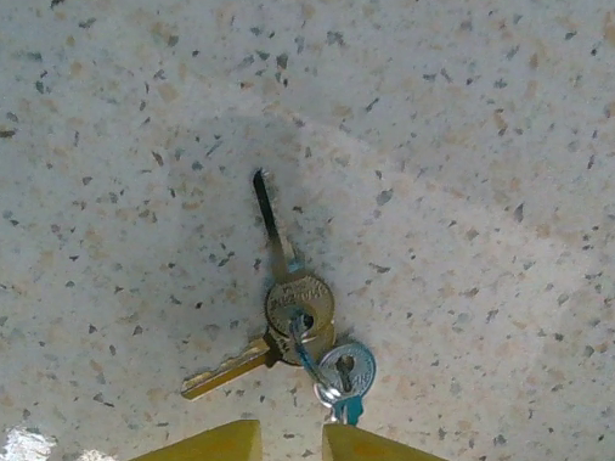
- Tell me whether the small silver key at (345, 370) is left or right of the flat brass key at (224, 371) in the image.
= right
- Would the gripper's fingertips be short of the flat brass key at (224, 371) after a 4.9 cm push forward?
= No.
